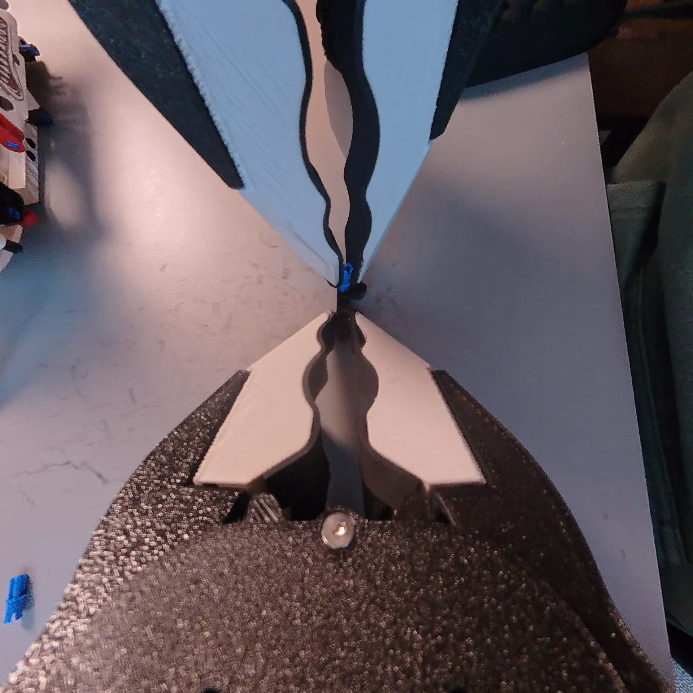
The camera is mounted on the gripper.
[request] Guess how far the spot at <408, 515> is from the lens. [cm] Tell me briefly.
[reply] Depth: 5.8 cm.
[request] From where this photo was taken, how far away is the spot at <662, 564>? [cm] Answer in a sentence.
[reply] The depth is 15.2 cm.
[request] Find the distance between the spot at <316, 209> and the camera. [cm] Tell me briefly.
[reply] Estimated at 9.5 cm.
[request] Is the spot at <637, 475> nearer than 9 cm to the camera or not? Yes or no?
[reply] no
[request] Is the spot at <196, 296> nearer to the point the photo was taken from than the spot at <630, 174>? Yes or no?
[reply] yes
